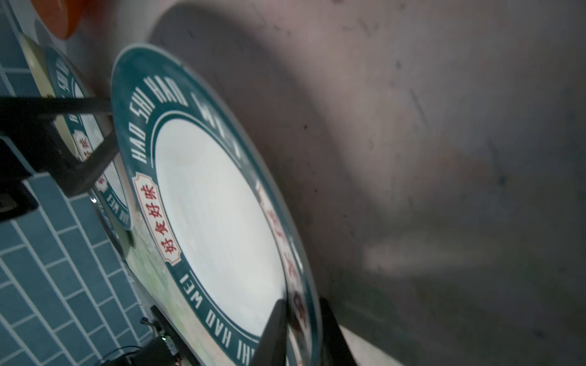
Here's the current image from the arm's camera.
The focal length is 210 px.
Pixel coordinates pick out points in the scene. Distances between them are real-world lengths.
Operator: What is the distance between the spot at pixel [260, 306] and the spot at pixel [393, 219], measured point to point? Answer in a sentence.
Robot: The distance separating the spot at pixel [260, 306] and the spot at pixel [393, 219] is roughly 9.4 centimeters.
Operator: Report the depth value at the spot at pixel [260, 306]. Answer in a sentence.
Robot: The z-distance from the camera to the spot at pixel [260, 306] is 11.9 centimeters.
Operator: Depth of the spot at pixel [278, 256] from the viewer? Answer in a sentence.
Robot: In camera coordinates, the spot at pixel [278, 256] has a depth of 9.4 centimeters.
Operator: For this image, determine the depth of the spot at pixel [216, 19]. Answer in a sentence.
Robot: Looking through the camera, the spot at pixel [216, 19] is about 7.5 centimeters away.
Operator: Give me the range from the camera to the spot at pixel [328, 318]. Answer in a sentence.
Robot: The camera is separated from the spot at pixel [328, 318] by 7.8 centimeters.
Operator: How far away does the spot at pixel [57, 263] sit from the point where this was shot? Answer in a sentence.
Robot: The distance from the camera to the spot at pixel [57, 263] comes out to 48.6 centimeters.
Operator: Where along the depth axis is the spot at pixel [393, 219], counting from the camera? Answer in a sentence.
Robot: The distance from the camera to the spot at pixel [393, 219] is 6.2 centimeters.
